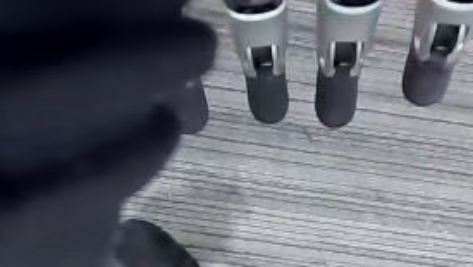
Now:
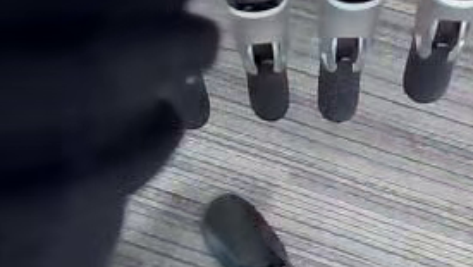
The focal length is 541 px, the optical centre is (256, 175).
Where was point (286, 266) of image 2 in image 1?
out of view
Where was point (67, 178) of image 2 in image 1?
on the gripper
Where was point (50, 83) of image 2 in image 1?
on the gripper
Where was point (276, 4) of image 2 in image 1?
on the gripper
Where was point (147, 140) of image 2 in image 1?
on the gripper
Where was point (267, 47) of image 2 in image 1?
on the gripper
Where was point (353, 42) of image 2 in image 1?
on the gripper
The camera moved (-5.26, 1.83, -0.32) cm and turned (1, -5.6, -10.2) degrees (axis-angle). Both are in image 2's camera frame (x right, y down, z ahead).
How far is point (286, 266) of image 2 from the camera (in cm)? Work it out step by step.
Match in image 1: out of view, so can't triangulate
Depth by eye ≈ 55.7 cm
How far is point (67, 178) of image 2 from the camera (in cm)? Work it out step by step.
Match in image 1: it moves with the camera, so can't triangulate
Depth by eye ≈ 6.2 cm
